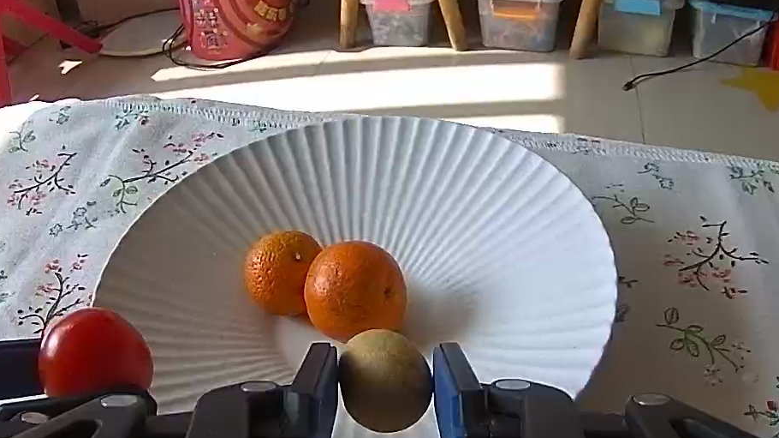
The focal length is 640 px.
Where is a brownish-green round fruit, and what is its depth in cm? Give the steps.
Location: (385, 380)
Endpoints: (386, 329), (386, 433)
Span in pixels = 433 - 329 = 104 px
Actual span ≈ 2.2 cm
Depth = focal length * actual span / span in pixels = 640 * 2.2 / 104 = 13.5 cm
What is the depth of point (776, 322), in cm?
24.8
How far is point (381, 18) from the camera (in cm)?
117.9
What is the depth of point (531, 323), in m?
0.23
